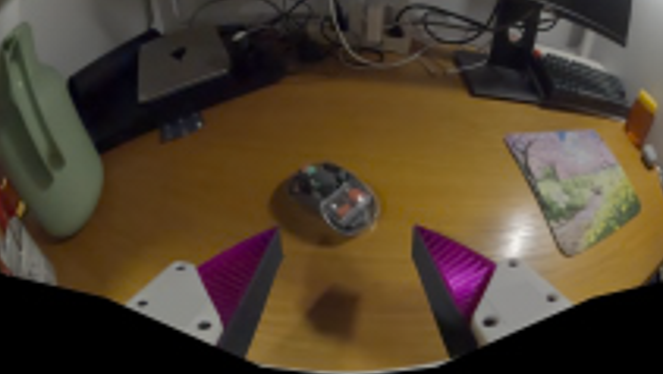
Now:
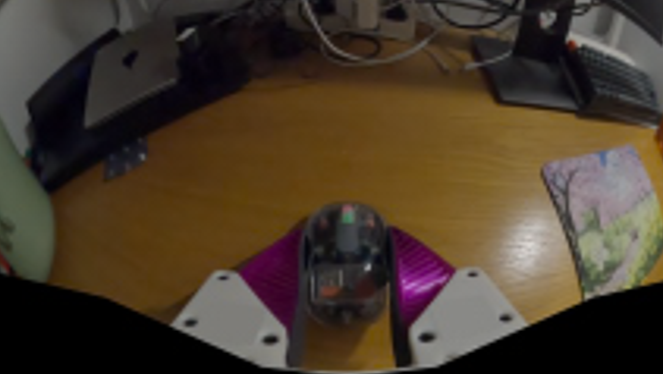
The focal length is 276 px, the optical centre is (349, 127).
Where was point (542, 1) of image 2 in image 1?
[510, 19]
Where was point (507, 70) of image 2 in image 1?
[483, 75]
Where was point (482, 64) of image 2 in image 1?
[462, 69]
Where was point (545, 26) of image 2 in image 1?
[514, 40]
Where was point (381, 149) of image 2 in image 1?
[386, 120]
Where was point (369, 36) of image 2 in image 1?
[373, 49]
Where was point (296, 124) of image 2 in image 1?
[325, 104]
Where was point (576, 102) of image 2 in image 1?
[539, 96]
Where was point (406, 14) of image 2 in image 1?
[404, 32]
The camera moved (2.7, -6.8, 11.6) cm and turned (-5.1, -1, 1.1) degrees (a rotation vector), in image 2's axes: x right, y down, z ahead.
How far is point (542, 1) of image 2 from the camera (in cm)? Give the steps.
Same point in image 1: (510, 19)
Lens distortion: too large to triangulate
Depth ≈ 31.9 cm
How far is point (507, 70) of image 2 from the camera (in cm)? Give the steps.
Same point in image 1: (483, 75)
Lens distortion: too large to triangulate
Depth ≈ 36.8 cm
